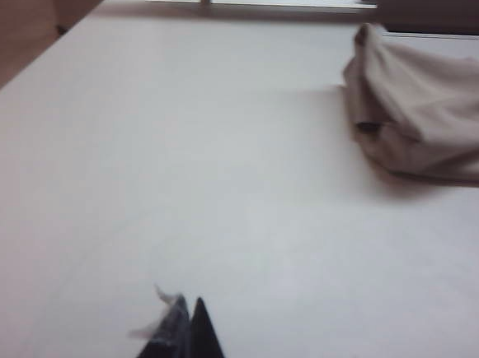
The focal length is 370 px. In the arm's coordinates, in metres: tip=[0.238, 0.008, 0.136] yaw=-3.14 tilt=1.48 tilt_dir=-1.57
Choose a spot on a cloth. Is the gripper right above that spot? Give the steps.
Cloth: pixel (414, 100)
Where the gripper would land: below the image
Gap right in the image ≈ 0.186 m
Gap up in the image ≈ 0.276 m
Image right, in the arm's axes = (cos(yaw), sin(yaw)) = (cos(-3.14), sin(-3.14)) = (-1.000, -0.002)
Image up, in the arm's axes = (-sin(yaw), cos(yaw)) = (0.002, -1.000)
Move = gap right * image right + gap up * image up = 0.186 * (-1.000, -0.002) + 0.276 * (0.002, -1.000) = (-0.185, -0.276) m
Target = tip + move = (0.238, 0.008) + (-0.185, -0.276) = (0.053, -0.268) m
Length of the move = sqrt((-0.185)^2 + (-0.276)^2) = 0.332 m
Lined up (within 0.02 m)? 0.332 >= 0.02, so no
